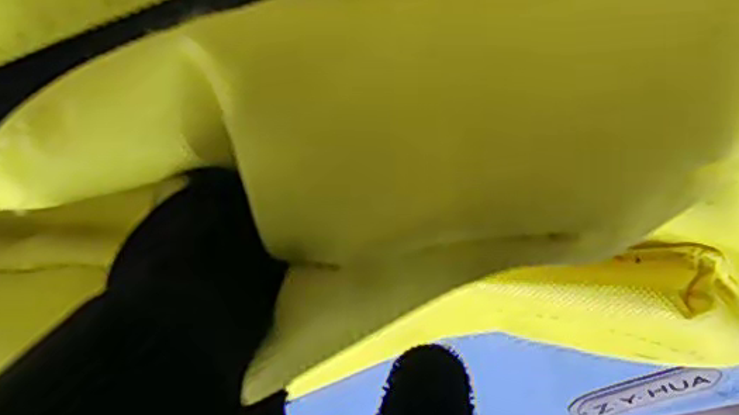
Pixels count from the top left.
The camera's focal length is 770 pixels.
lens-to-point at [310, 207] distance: 11.9 cm
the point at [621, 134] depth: 11.5 cm
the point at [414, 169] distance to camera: 11.7 cm
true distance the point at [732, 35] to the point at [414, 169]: 5.1 cm
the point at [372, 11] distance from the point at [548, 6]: 2.6 cm
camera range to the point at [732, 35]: 10.9 cm
